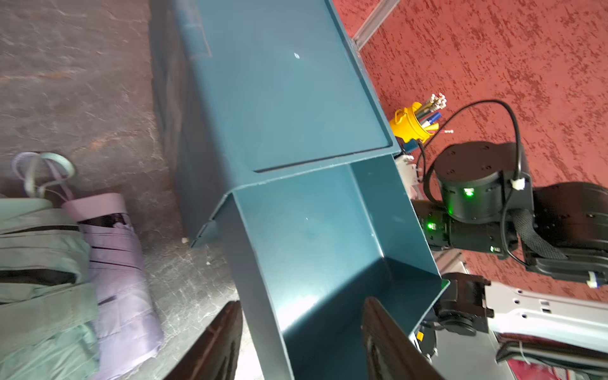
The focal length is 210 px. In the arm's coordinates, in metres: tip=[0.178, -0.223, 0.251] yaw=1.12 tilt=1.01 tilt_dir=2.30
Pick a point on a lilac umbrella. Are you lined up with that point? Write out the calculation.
Lilac umbrella: at (122, 263)
Where the gripper would land if it went straight down: (268, 305)
Gap right in the picture ≈ -0.097 m
Gap up in the picture ≈ 0.034 m
Picture right, in the arm's axes = (cos(yaw), sin(yaw)) = (cos(1.12), sin(1.12)) = (0.436, 0.900)
Picture up, in the arm's axes = (-sin(yaw), cos(yaw)) = (-0.900, 0.436)
Move = gap right × picture right + gap up × picture up = -0.097 × (0.436, 0.900) + 0.034 × (-0.900, 0.436) = (-0.073, -0.072) m
New position = tip + move = (0.178, -0.223) + (-0.073, -0.072) = (0.105, -0.295) m
Distance to move = √((-0.073)² + (-0.072)²) = 0.103 m
Lined up (within 0.02 m)? 0.103 ≥ 0.02, so no
